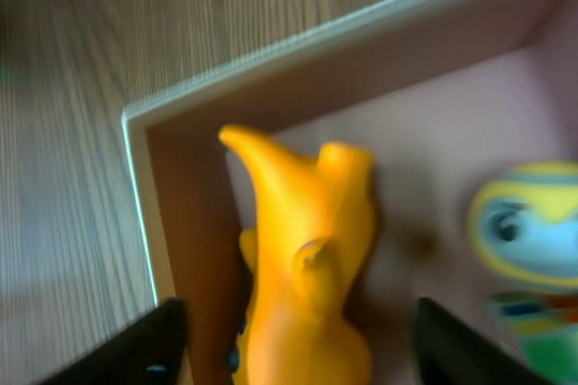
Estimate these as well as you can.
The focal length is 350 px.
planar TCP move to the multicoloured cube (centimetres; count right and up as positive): (10.4, -3.1)
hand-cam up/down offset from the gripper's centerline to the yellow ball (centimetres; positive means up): 0.4
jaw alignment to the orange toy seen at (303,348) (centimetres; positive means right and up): (0.4, -5.5)
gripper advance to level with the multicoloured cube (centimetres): 2.4
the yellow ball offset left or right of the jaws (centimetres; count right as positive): 10.0
